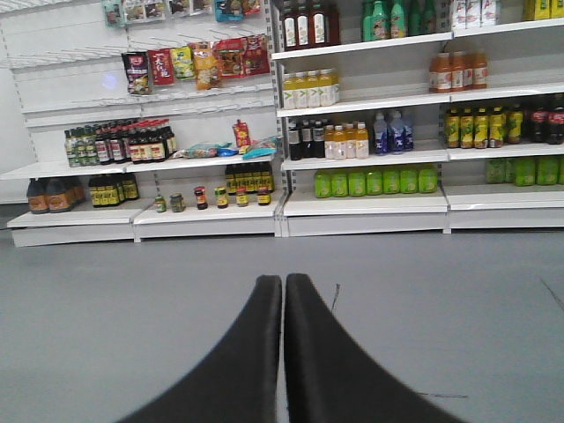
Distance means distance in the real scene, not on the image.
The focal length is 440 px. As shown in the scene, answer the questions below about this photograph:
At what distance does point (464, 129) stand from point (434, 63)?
37.6 centimetres

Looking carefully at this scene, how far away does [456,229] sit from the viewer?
7.546ft

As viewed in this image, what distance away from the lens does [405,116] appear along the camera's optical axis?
236.5 cm

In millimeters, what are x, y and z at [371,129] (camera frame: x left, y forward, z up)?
(-520, 2474, 392)

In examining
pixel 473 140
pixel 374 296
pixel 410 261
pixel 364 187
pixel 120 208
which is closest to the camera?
pixel 374 296

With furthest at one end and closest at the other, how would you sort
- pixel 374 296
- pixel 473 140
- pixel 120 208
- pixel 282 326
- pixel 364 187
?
pixel 120 208 → pixel 364 187 → pixel 473 140 → pixel 374 296 → pixel 282 326

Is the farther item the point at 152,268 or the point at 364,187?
the point at 364,187

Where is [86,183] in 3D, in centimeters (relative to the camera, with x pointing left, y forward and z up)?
(134.2, 305.7, 10.6)

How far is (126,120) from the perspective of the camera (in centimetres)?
284.1

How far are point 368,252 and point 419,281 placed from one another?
13.98 inches

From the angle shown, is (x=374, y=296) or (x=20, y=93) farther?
(x=20, y=93)

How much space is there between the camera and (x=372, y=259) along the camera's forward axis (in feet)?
6.941

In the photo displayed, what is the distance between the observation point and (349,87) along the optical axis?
2.510m

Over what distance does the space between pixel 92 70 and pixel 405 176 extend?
203.3 cm

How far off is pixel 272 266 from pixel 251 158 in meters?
0.628

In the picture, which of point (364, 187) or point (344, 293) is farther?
point (364, 187)

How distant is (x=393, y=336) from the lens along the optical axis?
1561mm

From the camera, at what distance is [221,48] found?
254.2 centimetres

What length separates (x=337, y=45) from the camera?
2.327 metres

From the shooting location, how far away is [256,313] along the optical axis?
0.307ft

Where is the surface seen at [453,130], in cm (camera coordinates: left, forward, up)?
(-90.2, 227.5, 35.4)

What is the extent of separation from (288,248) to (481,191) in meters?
1.087

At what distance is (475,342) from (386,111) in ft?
4.348
